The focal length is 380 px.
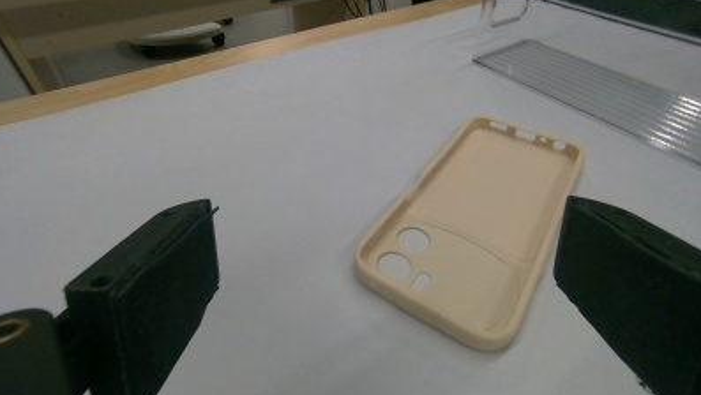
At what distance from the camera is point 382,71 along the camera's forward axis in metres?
0.36

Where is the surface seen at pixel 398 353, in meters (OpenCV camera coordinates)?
(0.020, 0.066, 0.163)

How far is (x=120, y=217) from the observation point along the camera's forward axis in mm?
222

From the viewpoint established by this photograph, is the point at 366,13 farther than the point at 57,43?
Yes

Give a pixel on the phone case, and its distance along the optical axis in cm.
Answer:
(472, 226), 21.6 cm

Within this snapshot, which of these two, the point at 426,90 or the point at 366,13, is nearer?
the point at 426,90

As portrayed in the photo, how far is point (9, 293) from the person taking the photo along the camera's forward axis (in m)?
0.18

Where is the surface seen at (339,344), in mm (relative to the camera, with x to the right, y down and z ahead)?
(-5, 64, 166)

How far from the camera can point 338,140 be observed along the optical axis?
278 mm

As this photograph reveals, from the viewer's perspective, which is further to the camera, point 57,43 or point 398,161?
point 57,43

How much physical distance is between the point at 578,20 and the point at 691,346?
0.30 m

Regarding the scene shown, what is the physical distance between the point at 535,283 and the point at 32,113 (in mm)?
427

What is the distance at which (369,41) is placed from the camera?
16.36 inches

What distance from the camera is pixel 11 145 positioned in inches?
10.88

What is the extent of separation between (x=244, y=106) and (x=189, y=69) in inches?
5.54

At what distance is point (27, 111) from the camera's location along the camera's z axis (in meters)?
0.35

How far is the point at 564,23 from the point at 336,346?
295mm

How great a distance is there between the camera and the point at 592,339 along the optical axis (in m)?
0.17
